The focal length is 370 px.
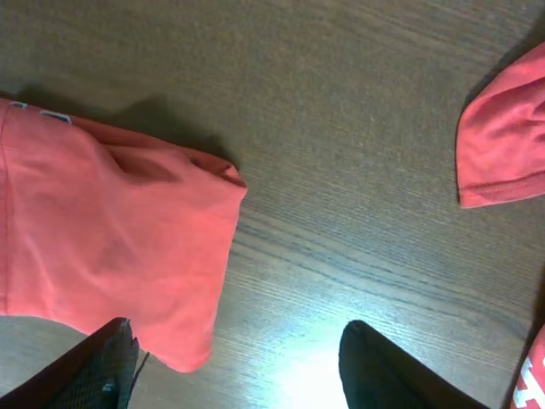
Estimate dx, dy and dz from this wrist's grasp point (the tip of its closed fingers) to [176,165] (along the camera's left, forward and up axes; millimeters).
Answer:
(52, 136, 60)

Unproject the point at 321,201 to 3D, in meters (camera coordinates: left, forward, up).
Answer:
(-0.035, 0.273, 0.002)

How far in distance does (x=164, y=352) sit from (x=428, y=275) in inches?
8.10

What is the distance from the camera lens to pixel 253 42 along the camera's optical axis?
249 mm

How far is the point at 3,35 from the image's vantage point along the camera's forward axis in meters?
0.232

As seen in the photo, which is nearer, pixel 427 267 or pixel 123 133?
pixel 123 133

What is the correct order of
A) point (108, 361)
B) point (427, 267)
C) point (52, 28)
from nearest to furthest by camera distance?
point (108, 361)
point (52, 28)
point (427, 267)

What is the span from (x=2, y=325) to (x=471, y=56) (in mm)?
400

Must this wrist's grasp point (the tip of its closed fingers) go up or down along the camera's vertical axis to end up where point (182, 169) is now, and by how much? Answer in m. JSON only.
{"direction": "up", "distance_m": 0.057}

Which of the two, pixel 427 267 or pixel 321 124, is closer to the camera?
pixel 321 124

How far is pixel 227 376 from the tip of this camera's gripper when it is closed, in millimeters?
227

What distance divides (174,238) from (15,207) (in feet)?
0.348

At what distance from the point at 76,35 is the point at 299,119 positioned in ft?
0.534

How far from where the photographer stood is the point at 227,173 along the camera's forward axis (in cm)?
24.7

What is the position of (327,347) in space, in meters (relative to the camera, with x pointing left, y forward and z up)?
(-0.043, 0.296, -0.112)

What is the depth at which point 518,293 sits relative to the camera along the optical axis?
0.301 meters

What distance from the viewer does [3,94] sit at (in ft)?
0.783

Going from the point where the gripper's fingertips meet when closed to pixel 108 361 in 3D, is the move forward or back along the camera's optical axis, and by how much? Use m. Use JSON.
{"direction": "back", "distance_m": 0.020}

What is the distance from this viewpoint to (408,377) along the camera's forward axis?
0.217 feet

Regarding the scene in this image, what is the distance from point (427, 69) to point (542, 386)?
25.6 cm

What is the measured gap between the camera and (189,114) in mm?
253

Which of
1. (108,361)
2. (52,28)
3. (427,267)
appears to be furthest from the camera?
(427,267)

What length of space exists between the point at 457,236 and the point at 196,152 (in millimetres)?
201

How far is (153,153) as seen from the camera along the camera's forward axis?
233mm

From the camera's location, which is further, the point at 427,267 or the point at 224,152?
the point at 427,267

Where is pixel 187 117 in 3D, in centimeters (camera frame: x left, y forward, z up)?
(6.0, 25.4, 6.1)

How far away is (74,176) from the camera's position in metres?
0.228
